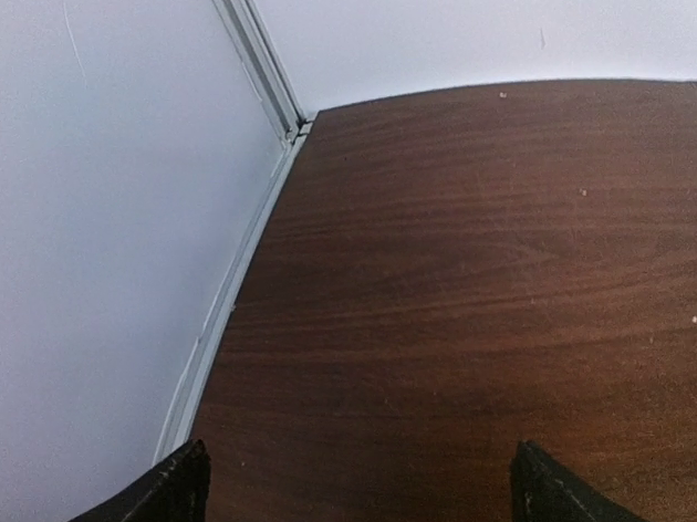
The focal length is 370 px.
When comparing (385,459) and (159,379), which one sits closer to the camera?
(385,459)

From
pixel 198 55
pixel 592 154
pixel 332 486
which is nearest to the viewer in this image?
pixel 332 486

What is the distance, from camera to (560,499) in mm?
62

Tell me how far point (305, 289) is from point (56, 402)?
0.536ft

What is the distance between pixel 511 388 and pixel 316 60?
39.7 centimetres

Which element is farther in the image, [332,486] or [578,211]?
[578,211]

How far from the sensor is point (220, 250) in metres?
0.292

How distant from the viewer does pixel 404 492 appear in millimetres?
136

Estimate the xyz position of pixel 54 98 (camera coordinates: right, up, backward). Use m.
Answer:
(-0.178, 0.099, -0.163)

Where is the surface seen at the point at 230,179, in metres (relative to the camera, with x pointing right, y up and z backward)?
(-0.107, 0.074, -0.322)

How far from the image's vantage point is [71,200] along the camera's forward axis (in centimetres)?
17.7

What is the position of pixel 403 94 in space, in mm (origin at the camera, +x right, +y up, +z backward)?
(59, 181, -375)

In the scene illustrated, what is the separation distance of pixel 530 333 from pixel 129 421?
23.1 centimetres

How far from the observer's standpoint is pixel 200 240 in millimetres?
277

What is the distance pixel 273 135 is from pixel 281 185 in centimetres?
11.4

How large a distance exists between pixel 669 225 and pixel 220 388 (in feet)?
0.963

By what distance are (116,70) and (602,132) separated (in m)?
0.375

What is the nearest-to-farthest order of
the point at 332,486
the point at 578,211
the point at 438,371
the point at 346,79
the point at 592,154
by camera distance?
the point at 332,486 → the point at 438,371 → the point at 578,211 → the point at 592,154 → the point at 346,79

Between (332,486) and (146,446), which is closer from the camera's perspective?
(332,486)

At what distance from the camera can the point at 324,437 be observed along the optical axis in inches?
6.47

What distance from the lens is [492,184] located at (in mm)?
241

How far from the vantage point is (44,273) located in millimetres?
156

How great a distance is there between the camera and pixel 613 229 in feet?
0.606
